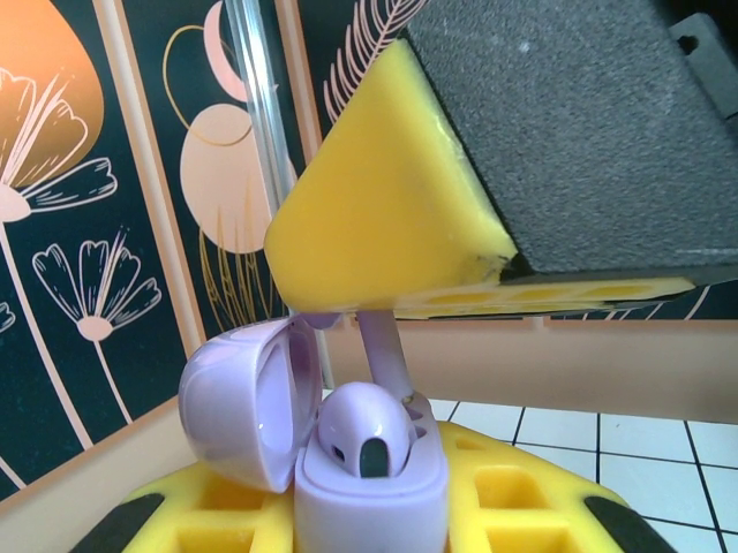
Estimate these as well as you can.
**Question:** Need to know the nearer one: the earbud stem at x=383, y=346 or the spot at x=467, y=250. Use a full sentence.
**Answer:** In the comparison between the earbud stem at x=383, y=346 and the spot at x=467, y=250, the closer to the camera is the spot at x=467, y=250.

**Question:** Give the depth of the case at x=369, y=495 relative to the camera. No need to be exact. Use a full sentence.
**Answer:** From where the picture was taken, the case at x=369, y=495 is about 52mm away.

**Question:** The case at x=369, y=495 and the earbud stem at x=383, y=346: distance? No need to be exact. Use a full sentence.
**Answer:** The earbud stem at x=383, y=346 lies at a distance from the case at x=369, y=495 of about 36mm.

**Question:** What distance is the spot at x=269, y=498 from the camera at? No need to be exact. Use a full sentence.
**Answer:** Looking through the camera, the spot at x=269, y=498 is about 62mm away.

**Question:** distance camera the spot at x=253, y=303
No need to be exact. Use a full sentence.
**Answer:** The distance between the camera and the spot at x=253, y=303 comes out to 802mm.

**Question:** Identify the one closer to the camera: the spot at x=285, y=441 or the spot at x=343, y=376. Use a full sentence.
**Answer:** Between the spot at x=343, y=376 and the spot at x=285, y=441, the nearer to the camera turns out to be the spot at x=285, y=441.

